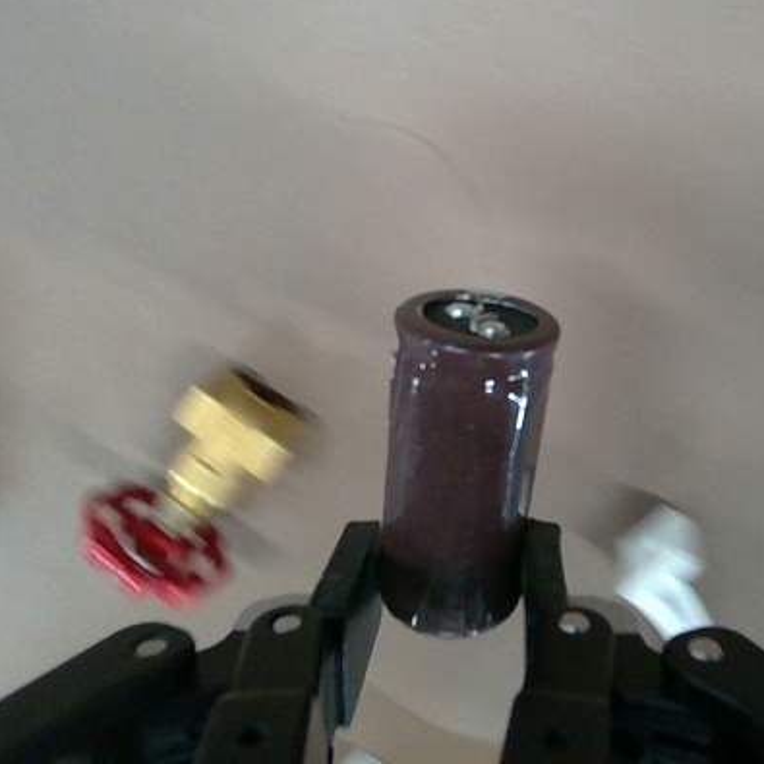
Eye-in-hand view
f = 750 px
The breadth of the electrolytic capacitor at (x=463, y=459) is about 2.8 centimetres.
